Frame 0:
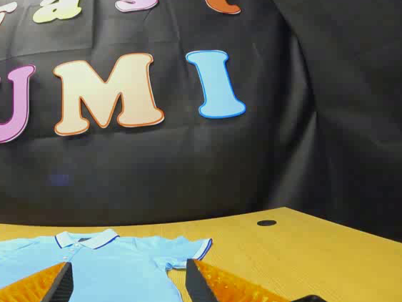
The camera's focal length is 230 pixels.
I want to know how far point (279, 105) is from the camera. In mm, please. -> 814 millimeters
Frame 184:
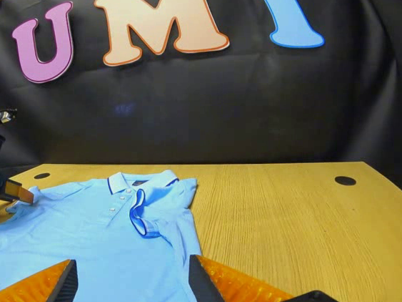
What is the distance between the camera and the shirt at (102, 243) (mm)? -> 280 millimeters
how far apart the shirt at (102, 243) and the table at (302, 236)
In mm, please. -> 294 millimeters
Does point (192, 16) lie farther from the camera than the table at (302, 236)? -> yes
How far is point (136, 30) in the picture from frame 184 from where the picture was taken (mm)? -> 555 millimeters
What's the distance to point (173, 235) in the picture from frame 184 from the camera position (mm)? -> 291 millimeters
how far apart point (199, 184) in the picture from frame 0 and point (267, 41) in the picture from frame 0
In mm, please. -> 722 millimeters
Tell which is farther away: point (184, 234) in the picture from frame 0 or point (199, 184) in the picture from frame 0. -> point (199, 184) in the picture from frame 0
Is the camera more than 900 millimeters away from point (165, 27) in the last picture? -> no
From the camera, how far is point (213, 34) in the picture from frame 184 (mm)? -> 556 millimeters
